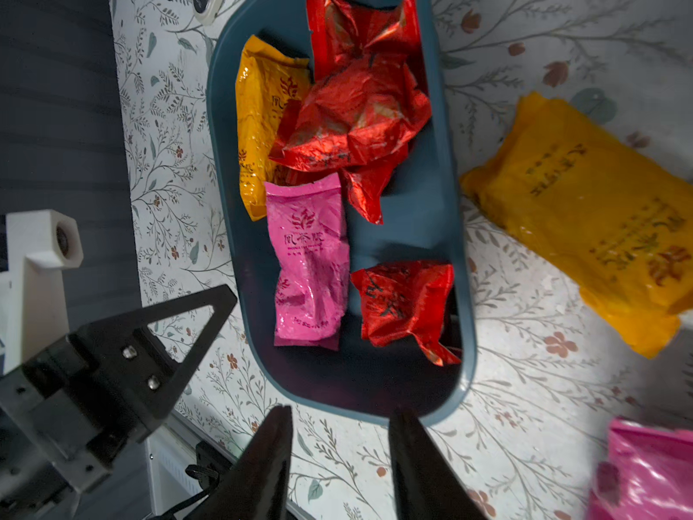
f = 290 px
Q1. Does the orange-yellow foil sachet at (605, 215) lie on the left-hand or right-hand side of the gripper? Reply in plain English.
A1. Measured against the claw, the orange-yellow foil sachet at (605, 215) lies right.

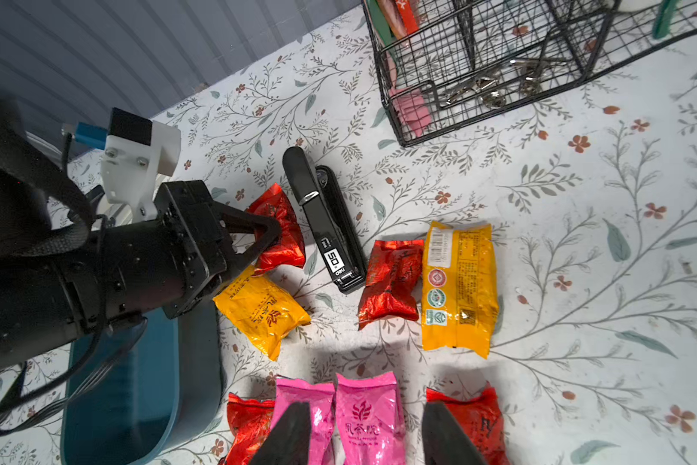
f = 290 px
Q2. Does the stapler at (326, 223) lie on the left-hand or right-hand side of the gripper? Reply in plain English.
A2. Measured against the claw, the stapler at (326, 223) lies left.

